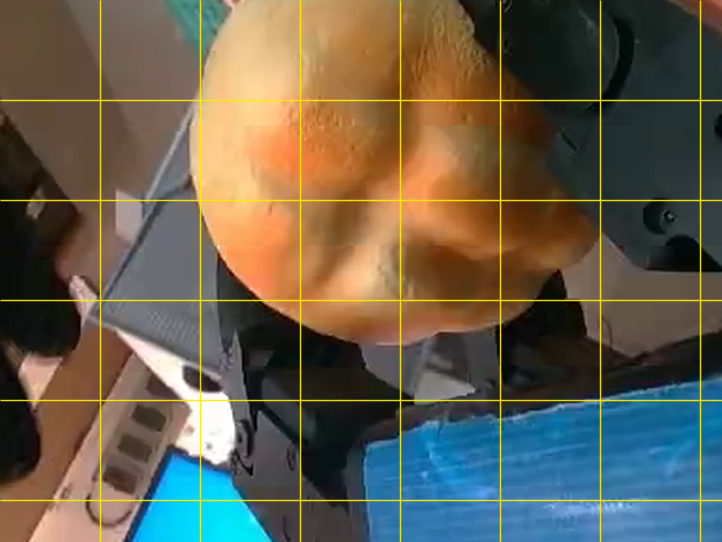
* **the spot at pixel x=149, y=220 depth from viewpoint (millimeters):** 1068
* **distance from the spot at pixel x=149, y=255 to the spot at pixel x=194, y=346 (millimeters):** 148
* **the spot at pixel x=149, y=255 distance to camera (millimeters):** 1048
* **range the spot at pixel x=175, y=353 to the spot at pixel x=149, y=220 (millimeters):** 203
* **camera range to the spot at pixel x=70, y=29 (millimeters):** 2087
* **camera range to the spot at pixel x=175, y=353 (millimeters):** 1006
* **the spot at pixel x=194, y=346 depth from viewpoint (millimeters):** 1013
